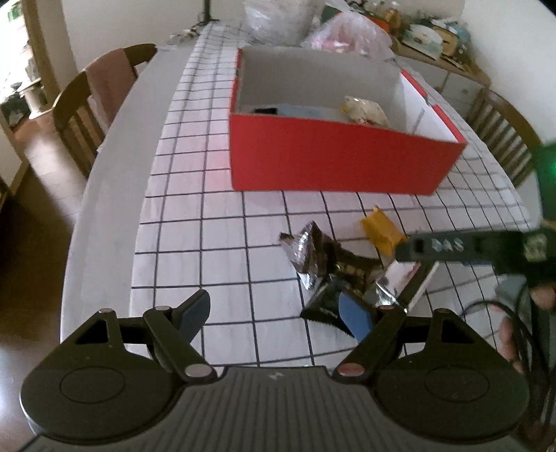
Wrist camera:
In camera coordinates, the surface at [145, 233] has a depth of 10 inches.
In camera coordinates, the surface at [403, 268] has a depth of 9 inches.
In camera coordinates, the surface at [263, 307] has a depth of 9 inches.
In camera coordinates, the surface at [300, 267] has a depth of 9 inches.
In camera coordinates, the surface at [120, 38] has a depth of 27 inches.
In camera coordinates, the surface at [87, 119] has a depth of 22 inches.
